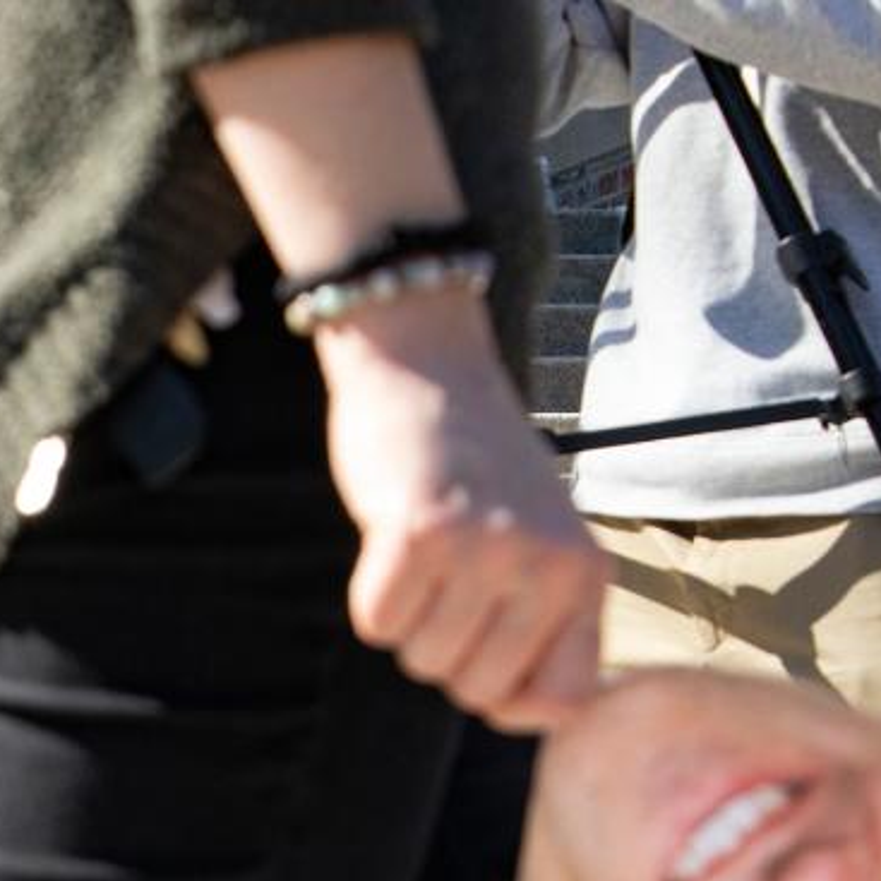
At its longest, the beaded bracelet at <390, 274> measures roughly 7 cm.
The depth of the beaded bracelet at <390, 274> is 146 cm.
